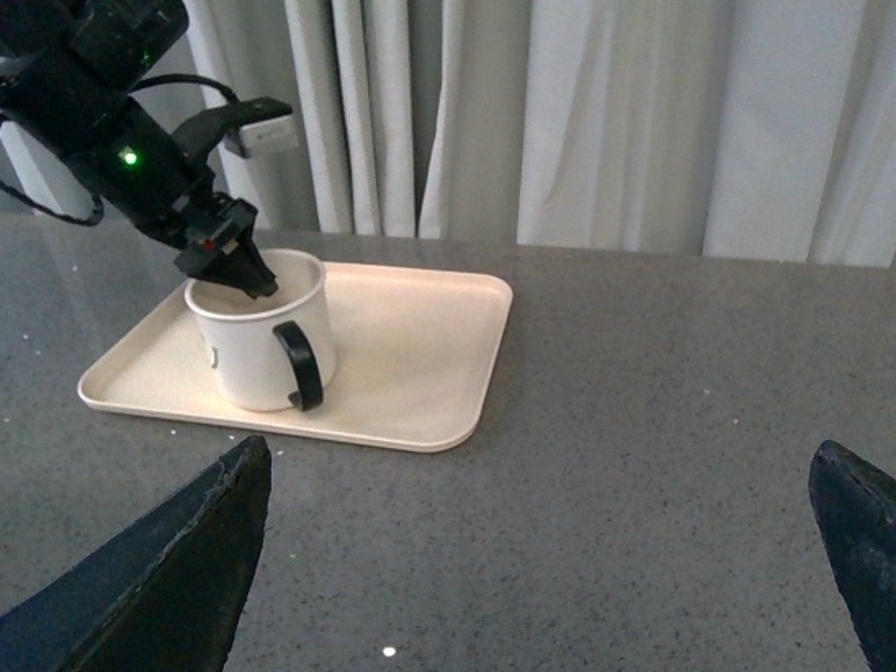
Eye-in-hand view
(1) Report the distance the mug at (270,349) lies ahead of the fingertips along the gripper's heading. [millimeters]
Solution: roughly 278mm
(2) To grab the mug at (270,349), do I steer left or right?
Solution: left
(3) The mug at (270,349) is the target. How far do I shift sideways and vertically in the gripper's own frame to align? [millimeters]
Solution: left: 151mm; down: 164mm
